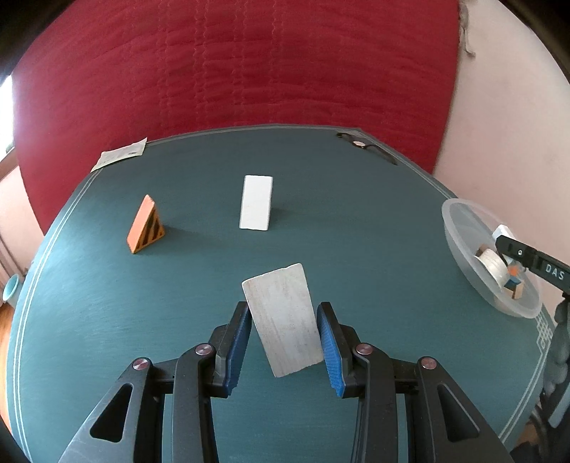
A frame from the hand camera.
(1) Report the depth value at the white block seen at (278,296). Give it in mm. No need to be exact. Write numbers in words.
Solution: Ninety-six millimetres.
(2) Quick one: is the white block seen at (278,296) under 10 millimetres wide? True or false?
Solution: False.
